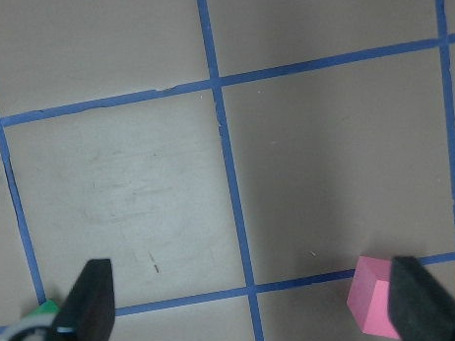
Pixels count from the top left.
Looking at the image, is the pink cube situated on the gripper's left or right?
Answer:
I'm going with right.
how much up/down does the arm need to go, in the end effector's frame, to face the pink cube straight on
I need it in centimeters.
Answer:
The pink cube is 16.5 cm down.
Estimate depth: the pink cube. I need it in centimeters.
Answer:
Maybe 46.2 cm.
